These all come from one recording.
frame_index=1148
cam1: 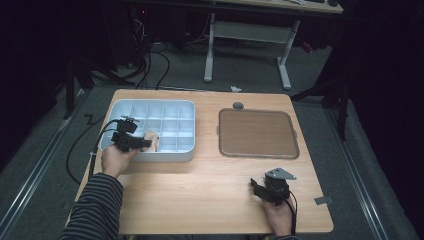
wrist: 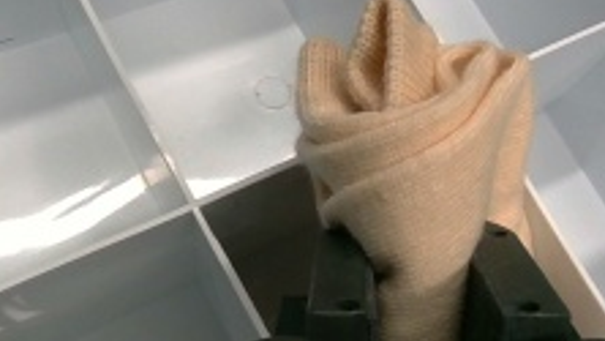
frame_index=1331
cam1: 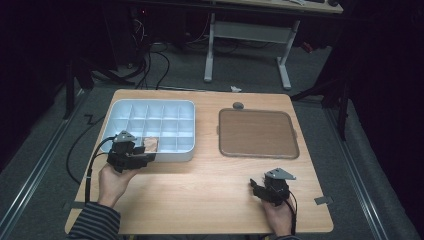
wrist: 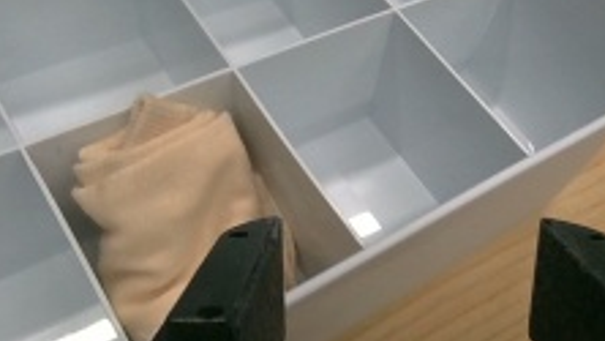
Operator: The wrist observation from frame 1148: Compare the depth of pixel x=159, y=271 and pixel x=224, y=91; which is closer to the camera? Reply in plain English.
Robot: It looks like pixel x=159, y=271 is nearer.
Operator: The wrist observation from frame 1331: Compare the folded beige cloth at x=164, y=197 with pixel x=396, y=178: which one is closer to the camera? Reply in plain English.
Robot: The folded beige cloth at x=164, y=197, I think.
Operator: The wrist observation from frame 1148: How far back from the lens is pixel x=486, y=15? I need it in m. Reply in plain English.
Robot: I'd estimate 0.200 m.
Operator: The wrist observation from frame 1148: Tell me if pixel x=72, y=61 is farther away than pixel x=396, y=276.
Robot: yes
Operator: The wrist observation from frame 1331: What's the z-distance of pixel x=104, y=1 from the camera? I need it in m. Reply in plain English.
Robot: Approximately 0.238 m.
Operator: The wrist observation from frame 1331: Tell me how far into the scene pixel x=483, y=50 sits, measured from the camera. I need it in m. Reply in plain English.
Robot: 0.252 m or so.
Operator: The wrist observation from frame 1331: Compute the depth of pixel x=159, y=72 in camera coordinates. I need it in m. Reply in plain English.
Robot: It's roughly 0.251 m from the lens.
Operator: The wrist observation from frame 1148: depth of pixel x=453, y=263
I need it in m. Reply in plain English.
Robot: Maybe 0.085 m.
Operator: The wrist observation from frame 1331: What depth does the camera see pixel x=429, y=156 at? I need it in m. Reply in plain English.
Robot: I'd estimate 0.219 m.
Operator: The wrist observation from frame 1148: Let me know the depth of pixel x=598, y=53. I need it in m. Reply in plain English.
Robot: Estimated at 0.156 m.
